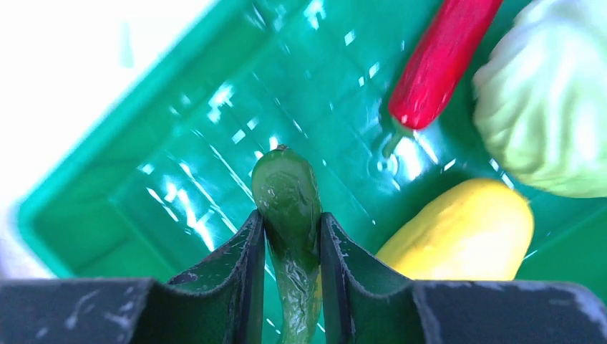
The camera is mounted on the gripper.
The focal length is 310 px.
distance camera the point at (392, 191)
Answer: 21.0 centimeters
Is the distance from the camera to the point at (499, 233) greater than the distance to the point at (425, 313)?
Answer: yes
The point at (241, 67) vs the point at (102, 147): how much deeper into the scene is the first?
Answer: 4.4 centimeters
